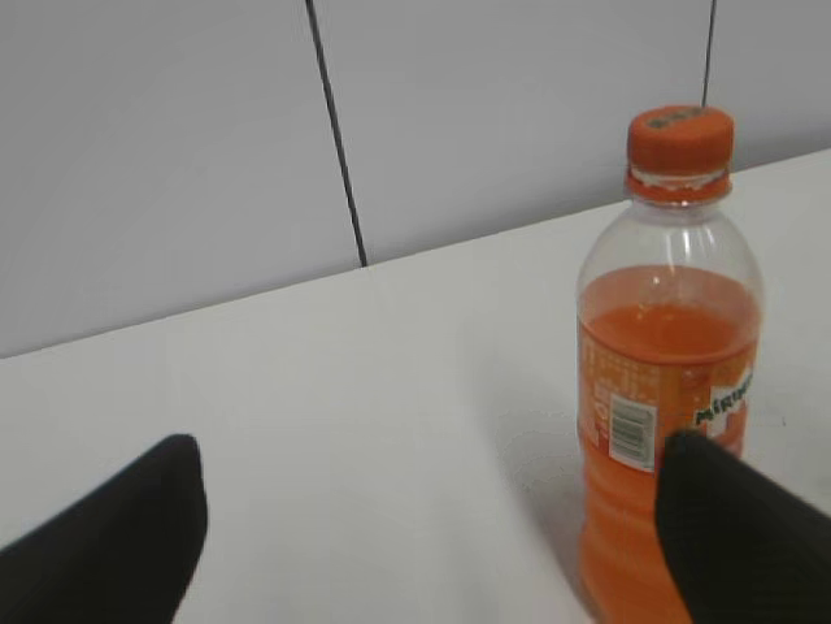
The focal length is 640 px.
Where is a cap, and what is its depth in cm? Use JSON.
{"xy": [679, 143], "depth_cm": 18.8}
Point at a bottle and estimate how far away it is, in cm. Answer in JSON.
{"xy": [670, 280], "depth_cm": 20.8}
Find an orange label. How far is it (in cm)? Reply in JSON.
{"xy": [636, 402], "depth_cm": 22.2}
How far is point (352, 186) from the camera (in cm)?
59.7
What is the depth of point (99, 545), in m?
0.078
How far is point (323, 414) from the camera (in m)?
0.442
